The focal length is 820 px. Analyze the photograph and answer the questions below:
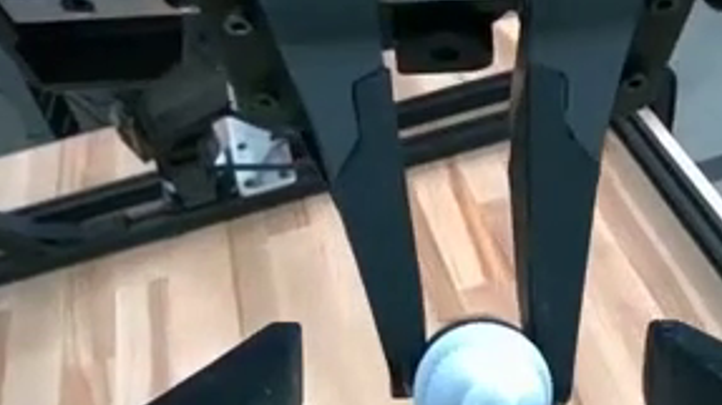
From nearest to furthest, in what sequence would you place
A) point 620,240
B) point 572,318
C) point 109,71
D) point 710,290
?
point 572,318
point 109,71
point 710,290
point 620,240

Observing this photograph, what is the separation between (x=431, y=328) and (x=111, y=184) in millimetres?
343

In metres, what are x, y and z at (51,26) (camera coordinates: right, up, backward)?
(-0.062, 0.036, -0.170)

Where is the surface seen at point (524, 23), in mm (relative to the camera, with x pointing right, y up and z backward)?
(28, 30, -136)

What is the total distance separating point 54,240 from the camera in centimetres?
70.4

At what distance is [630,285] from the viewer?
59.4 cm

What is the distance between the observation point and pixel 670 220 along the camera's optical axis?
63.1 centimetres

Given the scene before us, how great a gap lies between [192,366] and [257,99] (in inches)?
19.44

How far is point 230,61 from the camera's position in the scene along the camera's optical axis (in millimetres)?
148

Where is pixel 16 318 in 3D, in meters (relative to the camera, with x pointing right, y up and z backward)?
(-0.283, -0.096, -0.689)

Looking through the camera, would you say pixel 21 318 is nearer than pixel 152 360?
No

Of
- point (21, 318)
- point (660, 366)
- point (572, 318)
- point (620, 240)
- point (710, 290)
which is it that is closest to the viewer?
point (660, 366)

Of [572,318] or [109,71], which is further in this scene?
[109,71]

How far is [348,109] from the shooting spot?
0.13m

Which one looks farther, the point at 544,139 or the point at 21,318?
the point at 21,318

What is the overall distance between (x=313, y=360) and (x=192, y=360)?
0.310ft

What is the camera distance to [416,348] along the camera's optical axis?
4.68 inches

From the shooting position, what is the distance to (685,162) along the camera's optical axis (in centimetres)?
65.9

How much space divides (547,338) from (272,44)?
0.220 feet

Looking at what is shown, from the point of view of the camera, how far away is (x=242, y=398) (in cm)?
8.0

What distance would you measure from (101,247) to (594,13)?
649mm

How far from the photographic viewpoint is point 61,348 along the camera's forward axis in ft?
2.15

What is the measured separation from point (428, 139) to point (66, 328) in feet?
1.13
